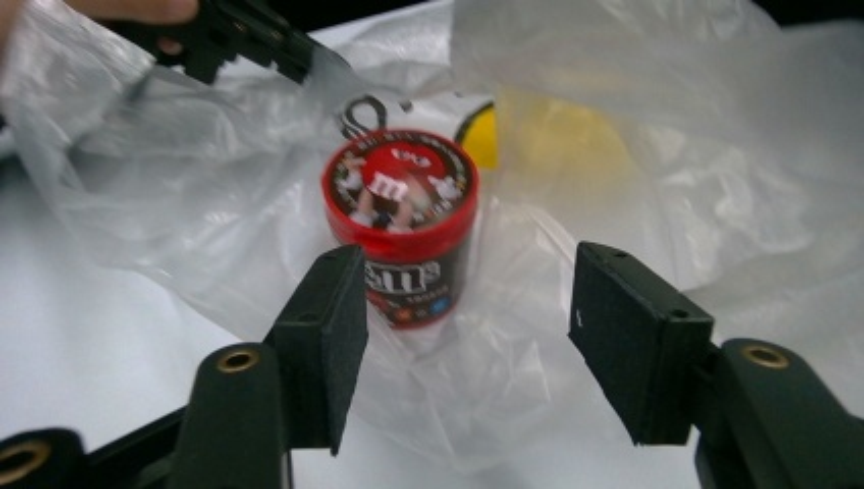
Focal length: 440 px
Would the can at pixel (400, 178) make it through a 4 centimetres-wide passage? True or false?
false

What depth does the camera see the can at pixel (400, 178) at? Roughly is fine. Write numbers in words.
eighteen centimetres

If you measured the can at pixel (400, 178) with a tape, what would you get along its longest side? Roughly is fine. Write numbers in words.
nine centimetres

